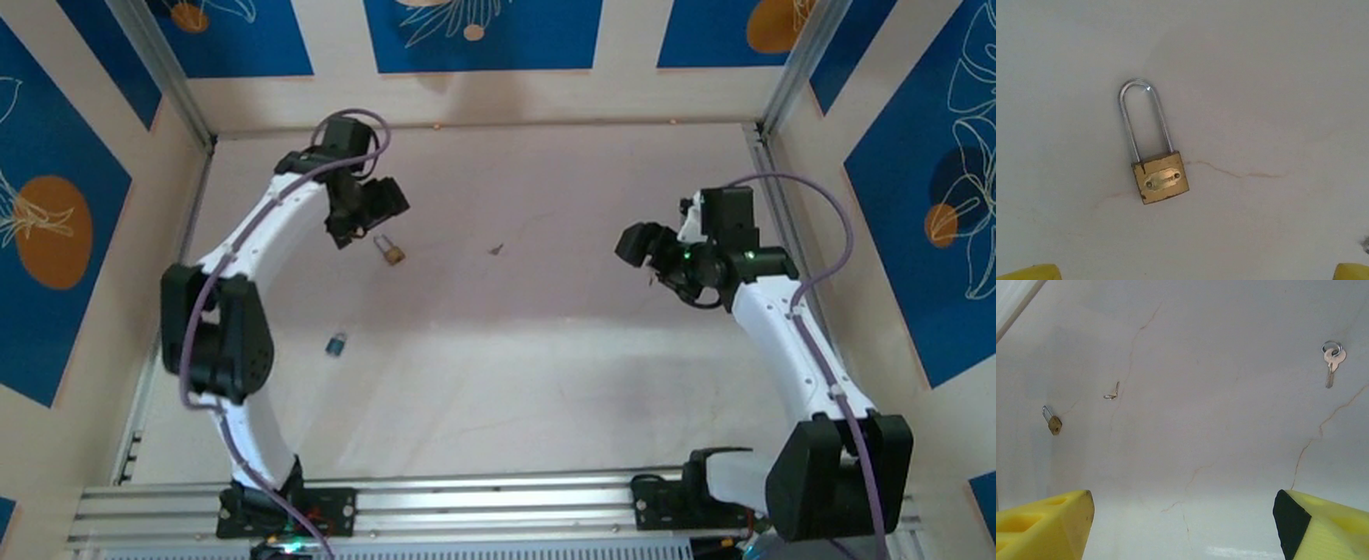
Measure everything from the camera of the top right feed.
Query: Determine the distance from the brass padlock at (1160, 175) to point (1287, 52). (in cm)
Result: 11.8 centimeters
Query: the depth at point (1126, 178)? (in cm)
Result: 20.7 centimeters
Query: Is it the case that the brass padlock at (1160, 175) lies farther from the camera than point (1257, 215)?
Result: nope
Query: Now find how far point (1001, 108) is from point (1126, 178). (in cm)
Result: 7.9 centimeters
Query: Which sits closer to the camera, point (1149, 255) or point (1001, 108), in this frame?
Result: point (1001, 108)
